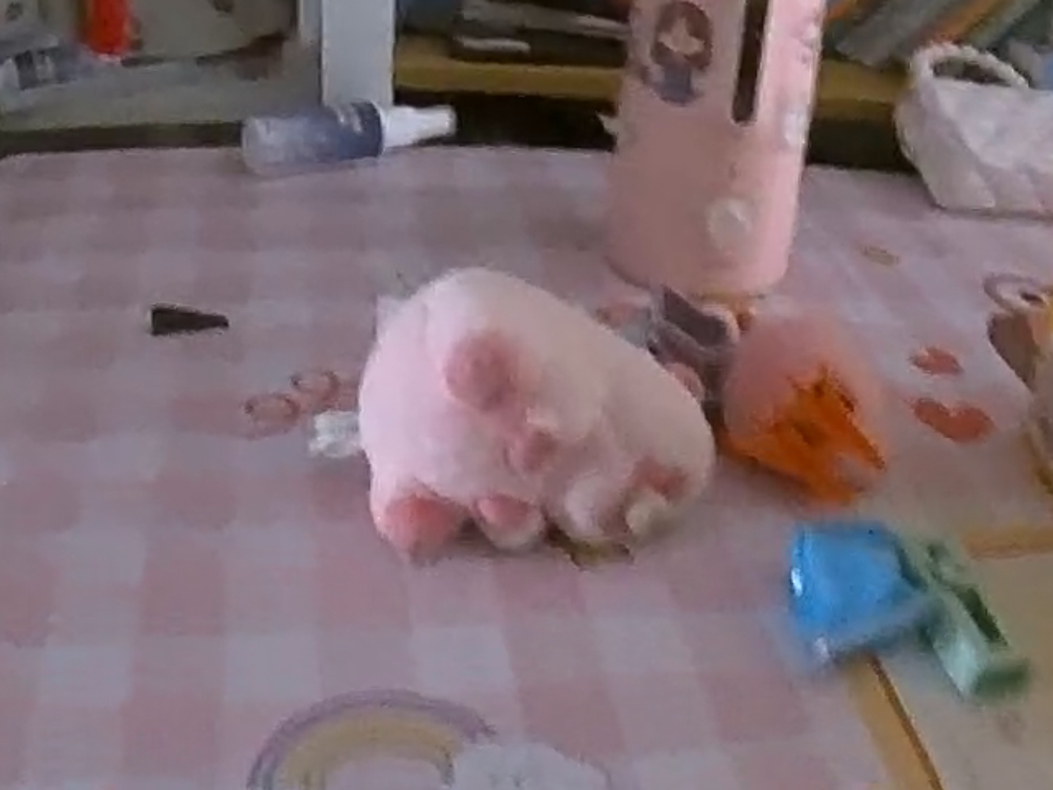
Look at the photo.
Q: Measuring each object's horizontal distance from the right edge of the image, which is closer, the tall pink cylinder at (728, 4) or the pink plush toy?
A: The tall pink cylinder
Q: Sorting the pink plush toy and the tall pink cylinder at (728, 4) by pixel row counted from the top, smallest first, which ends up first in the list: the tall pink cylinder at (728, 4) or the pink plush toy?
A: The tall pink cylinder
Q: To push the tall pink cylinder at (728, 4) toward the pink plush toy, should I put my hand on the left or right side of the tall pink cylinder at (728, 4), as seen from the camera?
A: Right
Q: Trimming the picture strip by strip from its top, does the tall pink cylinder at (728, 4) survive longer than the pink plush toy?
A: No
